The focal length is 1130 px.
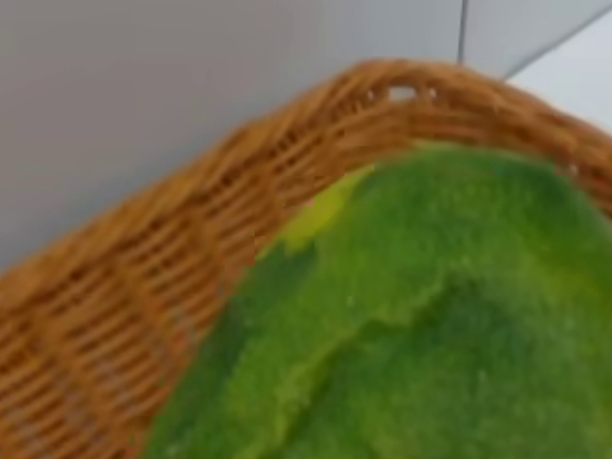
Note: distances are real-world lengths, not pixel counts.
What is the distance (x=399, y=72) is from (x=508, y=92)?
3.3 centimetres

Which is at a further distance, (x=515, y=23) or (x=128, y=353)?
(x=515, y=23)

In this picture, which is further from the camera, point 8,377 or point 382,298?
point 8,377

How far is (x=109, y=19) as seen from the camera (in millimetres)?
294

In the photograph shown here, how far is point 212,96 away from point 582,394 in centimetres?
25.6

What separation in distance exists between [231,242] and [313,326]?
214 millimetres

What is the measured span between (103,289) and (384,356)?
20.3cm

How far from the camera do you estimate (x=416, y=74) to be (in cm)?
32.5

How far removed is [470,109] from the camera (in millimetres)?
318

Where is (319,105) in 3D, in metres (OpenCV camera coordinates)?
(0.004, -0.034, 0.319)

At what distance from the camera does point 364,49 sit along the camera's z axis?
36.9 centimetres

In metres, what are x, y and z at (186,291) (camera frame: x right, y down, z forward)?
(-0.031, 0.016, 0.299)

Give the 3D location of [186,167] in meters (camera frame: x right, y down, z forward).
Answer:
(-0.031, -0.016, 0.302)

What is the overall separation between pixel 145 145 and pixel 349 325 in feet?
0.785

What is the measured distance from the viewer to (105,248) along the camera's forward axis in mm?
282

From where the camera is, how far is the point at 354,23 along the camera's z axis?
14.11 inches

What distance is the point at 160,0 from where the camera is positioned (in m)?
0.302

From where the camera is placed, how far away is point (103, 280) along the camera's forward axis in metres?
0.285

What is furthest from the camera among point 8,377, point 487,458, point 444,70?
point 444,70

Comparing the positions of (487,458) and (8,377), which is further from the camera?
(8,377)

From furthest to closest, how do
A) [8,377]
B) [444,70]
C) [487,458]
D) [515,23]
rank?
[515,23]
[444,70]
[8,377]
[487,458]

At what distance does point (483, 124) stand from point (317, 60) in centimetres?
6.5

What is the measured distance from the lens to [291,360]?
0.092 metres
